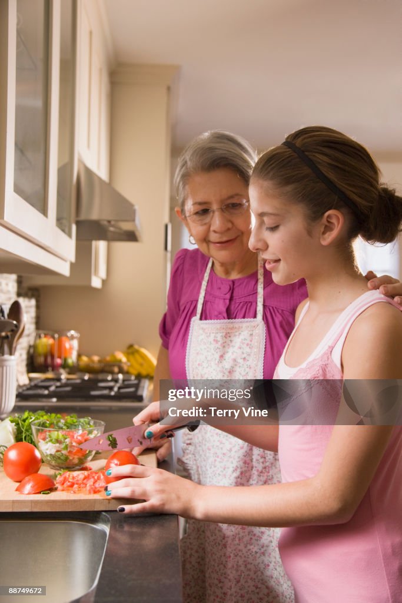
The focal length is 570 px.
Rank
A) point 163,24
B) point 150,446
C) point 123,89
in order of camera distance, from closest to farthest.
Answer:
1. point 150,446
2. point 163,24
3. point 123,89

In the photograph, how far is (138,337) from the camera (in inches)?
122

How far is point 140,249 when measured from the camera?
312cm

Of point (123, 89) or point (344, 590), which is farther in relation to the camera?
point (123, 89)

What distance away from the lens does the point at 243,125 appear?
405 cm

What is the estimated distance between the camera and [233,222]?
52.1 inches

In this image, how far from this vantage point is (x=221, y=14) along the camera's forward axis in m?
2.55

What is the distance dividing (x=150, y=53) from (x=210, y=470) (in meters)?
2.38

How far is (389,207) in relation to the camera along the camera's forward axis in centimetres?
85

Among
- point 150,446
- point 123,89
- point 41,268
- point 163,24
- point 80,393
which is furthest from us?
point 123,89

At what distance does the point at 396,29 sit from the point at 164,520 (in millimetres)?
2026

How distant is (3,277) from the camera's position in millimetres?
2229

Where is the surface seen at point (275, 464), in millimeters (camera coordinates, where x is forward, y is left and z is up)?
(1301, -168, -369)

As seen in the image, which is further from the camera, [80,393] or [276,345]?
[80,393]

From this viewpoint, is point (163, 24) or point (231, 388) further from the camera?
point (163, 24)

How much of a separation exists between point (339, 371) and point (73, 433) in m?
0.57

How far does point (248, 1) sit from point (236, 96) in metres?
1.08

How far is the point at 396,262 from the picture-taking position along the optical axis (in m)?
1.01

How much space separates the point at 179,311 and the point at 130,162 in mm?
1848

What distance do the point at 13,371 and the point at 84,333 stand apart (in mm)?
1623

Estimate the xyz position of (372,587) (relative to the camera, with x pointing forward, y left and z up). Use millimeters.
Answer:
(758, -226, -378)

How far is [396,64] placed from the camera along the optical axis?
2475 mm

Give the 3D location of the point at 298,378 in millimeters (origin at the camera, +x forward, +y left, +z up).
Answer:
(834, -142, -112)
